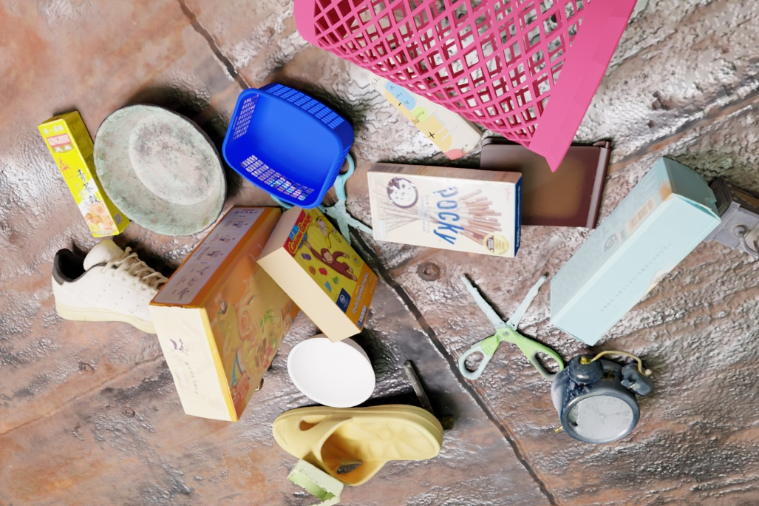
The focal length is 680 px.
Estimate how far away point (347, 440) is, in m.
0.838
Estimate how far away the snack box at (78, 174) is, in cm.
79.3
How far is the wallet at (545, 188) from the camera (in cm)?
65.0
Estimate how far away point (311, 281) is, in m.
0.707
